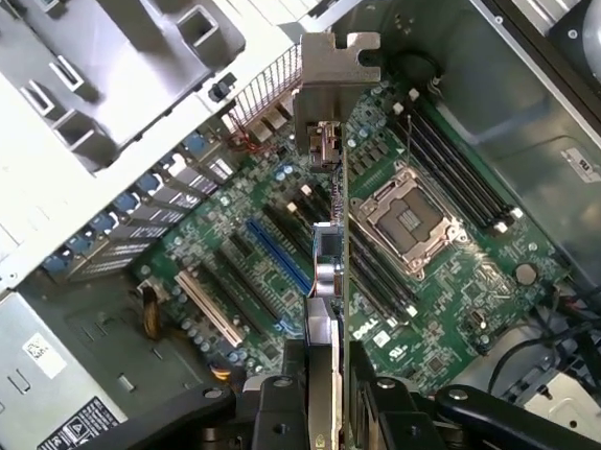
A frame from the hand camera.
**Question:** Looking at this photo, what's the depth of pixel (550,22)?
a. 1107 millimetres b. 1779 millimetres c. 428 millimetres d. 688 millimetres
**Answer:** c. 428 millimetres

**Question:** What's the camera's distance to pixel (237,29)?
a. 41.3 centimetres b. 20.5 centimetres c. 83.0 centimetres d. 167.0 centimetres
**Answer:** a. 41.3 centimetres

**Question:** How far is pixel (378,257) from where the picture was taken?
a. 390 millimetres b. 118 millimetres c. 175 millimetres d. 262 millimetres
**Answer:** a. 390 millimetres

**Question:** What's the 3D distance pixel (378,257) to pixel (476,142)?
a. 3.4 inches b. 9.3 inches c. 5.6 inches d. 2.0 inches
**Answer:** c. 5.6 inches

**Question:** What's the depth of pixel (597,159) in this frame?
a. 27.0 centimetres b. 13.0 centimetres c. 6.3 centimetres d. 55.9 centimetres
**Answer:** a. 27.0 centimetres

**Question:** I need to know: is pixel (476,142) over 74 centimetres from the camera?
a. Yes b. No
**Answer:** b. No

